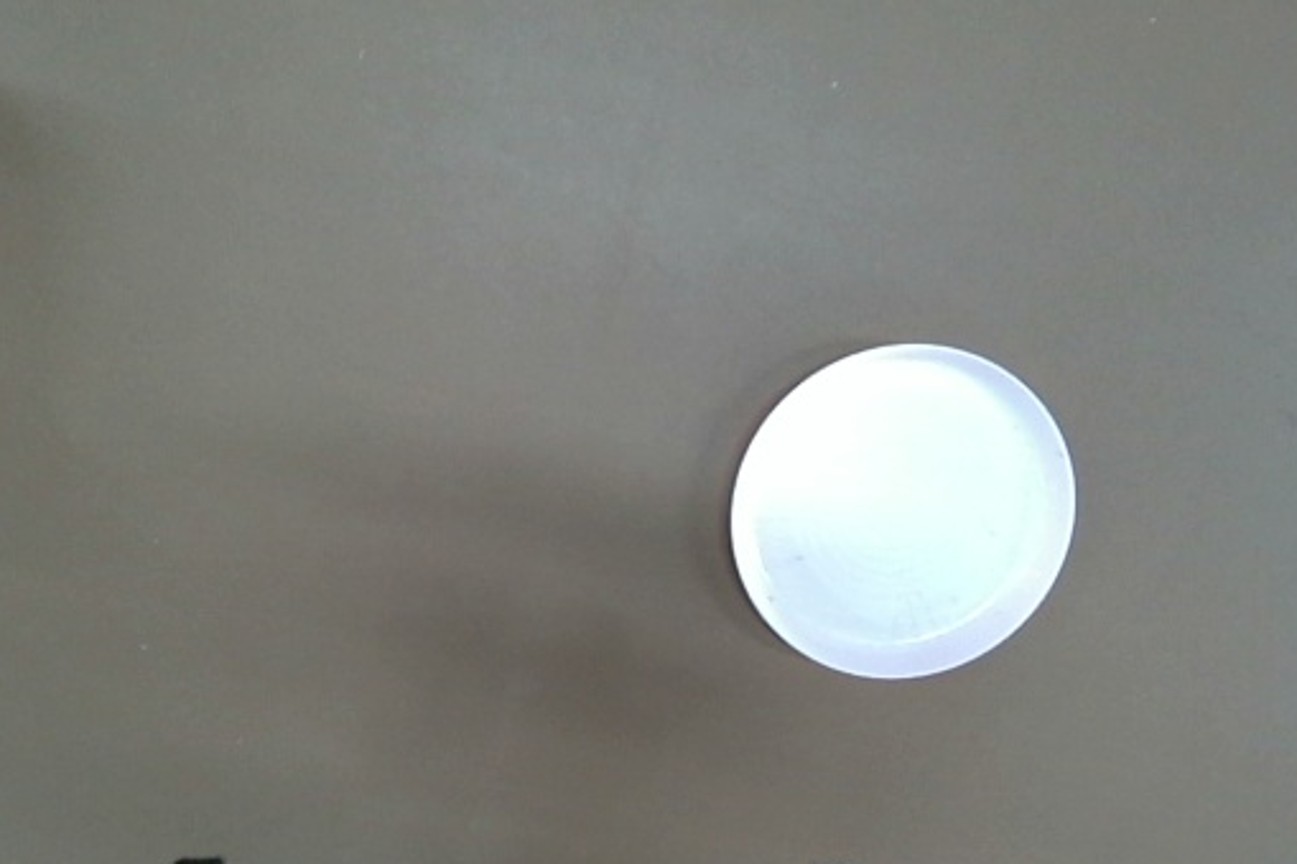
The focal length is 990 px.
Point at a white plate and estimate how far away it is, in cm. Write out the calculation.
Pixel: (905, 482)
Edges: (732, 511), (1074, 511)
Apparent size = 1074 - 732 = 342 px
Actual size: about 18.7 cm
Depth = focal length * actual size / apparent size = 990 * 18.7 / 342 = 54.1 cm
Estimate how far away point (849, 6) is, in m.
0.491
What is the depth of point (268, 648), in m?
0.575
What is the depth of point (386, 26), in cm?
49.7
